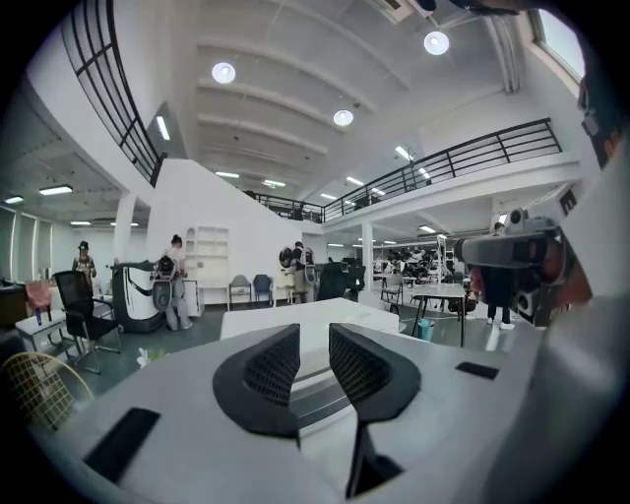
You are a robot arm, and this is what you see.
Tell me how far into the scene the surface at (212, 292) sits, measured from the camera. Answer in m. Answer: 2.87
Let me know the depth of the surface at (246, 119). Answer in m. Answer: 3.54
Identify whichever of the surface at (368, 117) and the surface at (437, 258) lies farther from the camera. Answer: surface at (368, 117)
